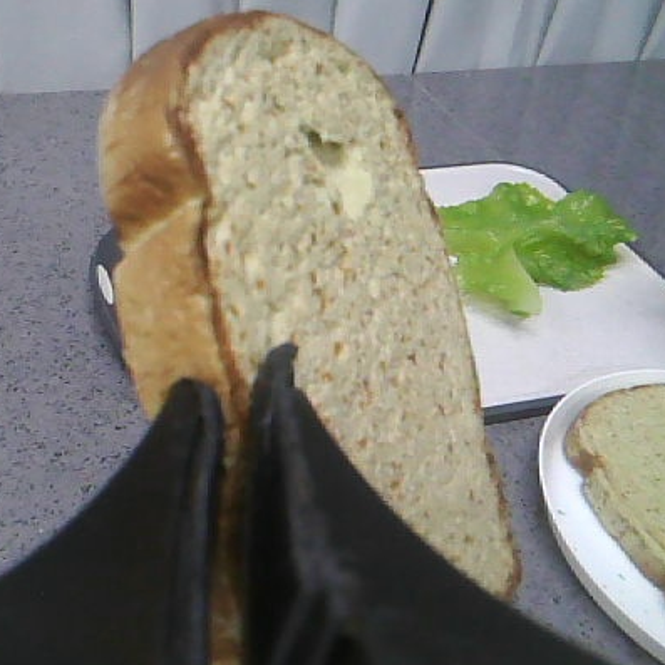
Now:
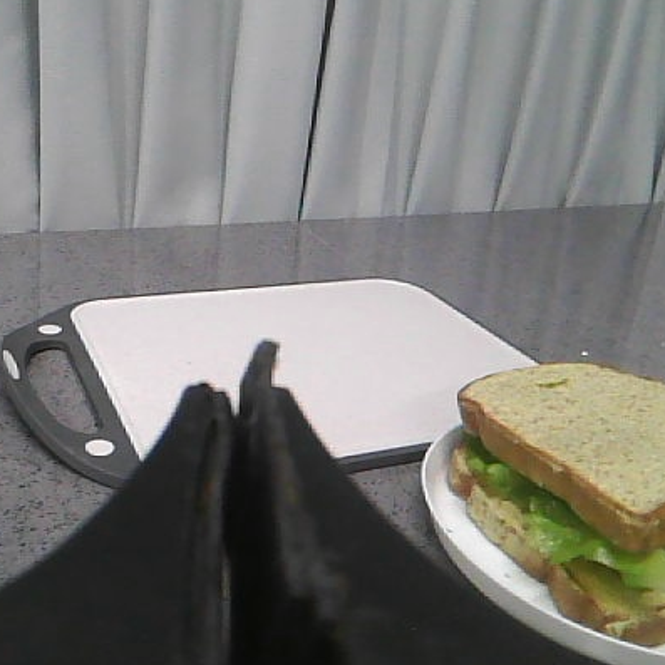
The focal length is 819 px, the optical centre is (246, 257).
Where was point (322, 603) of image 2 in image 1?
on the gripper
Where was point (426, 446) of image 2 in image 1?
[543, 406]
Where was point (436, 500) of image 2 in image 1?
[550, 472]
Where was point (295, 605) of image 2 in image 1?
on the gripper
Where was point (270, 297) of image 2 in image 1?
hidden
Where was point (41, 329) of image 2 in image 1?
hidden
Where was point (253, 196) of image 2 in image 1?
[364, 47]
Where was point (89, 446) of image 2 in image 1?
hidden
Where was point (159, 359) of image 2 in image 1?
hidden
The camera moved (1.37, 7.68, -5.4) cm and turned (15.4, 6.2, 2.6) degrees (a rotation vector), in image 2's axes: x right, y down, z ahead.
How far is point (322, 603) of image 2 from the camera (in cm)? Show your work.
Same point in image 1: it moves with the camera, so can't triangulate
Depth: about 6.7 cm
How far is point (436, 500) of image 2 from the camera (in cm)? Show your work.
Same point in image 1: (550, 472)
Lens distortion: small
Without the rotation = (550, 472) rotated by (-15.4, -6.2, -2.6) degrees = (495, 705)
Parallax in y = 705 - 500 = 205 px
Pixels from centre = 705 - 257 = 448 px
Depth = (focal length * move down - pixels from centre * move ahead) / parallax = (819 * 7.68 - 448 * (-5.4)) / 205 = (6289.92 - (-2419.2)) / 205 = 8709.12 / 205 = 42.5 cm
